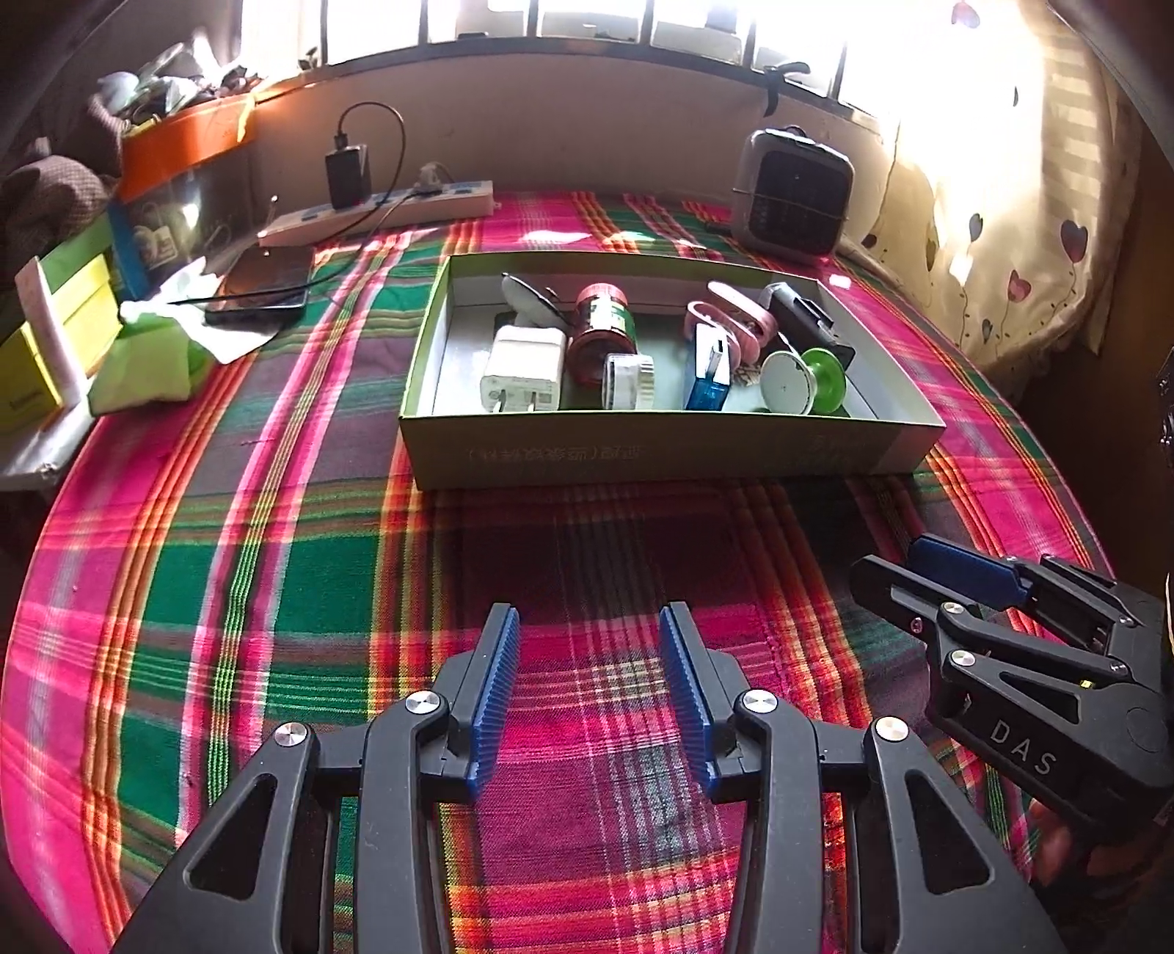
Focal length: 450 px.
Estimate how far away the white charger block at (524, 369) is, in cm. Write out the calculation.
Actual size ≈ 3.1 cm
Opposite edges: (486, 367), (561, 372)
Size in the image = √((561 − 486)² + (372 − 367)²) = 75 px
Distance = focal length × actual size / size in the image = 450 × 3.1 / 75 = 18.6 cm
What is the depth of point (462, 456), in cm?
14.7
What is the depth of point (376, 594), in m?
0.135
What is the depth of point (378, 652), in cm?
12.3
